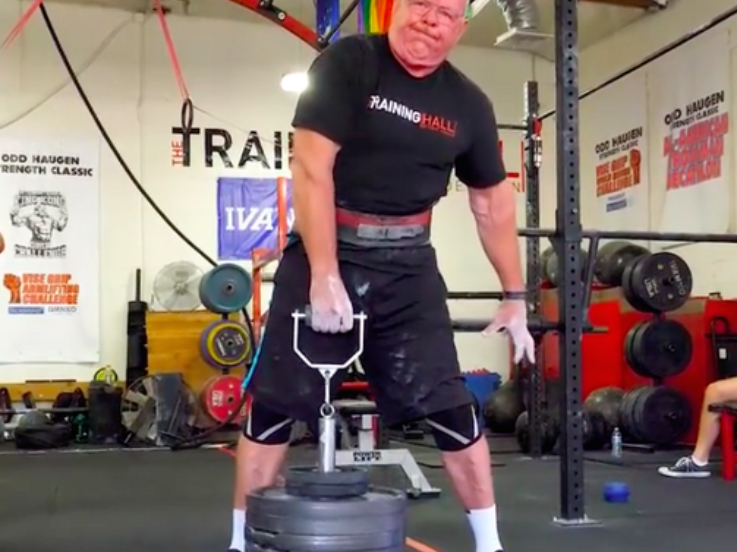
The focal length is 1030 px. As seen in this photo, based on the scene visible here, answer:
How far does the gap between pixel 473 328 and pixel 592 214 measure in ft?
20.5

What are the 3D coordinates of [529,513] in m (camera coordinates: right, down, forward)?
(0.56, 0.83, 3.60)

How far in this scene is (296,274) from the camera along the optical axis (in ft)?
7.27

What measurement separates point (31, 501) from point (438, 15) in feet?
9.45

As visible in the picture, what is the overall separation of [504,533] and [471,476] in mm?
978

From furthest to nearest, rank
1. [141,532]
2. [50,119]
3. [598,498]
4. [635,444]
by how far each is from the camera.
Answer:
[50,119] → [635,444] → [598,498] → [141,532]

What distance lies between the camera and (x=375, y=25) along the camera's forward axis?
16.0 feet

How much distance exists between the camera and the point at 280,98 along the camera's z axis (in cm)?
936

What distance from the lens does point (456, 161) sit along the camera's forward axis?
235cm

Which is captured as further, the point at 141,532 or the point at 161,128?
the point at 161,128

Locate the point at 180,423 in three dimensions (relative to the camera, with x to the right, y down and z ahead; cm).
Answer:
(-130, 103, 724)

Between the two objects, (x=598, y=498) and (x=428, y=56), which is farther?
(x=598, y=498)

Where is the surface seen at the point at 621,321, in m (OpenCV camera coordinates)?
(1.74, 0.31, 7.04)

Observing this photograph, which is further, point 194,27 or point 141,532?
point 194,27

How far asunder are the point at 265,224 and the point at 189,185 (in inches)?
29.2

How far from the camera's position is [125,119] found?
901cm

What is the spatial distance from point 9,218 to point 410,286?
7117 millimetres

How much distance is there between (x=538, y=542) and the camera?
9.88 ft

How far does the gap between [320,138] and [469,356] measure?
758 centimetres

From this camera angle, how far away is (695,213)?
7842 millimetres

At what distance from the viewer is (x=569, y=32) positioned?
3368mm

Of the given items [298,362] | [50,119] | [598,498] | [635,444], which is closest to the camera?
[298,362]

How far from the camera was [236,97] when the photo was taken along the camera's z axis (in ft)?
30.5
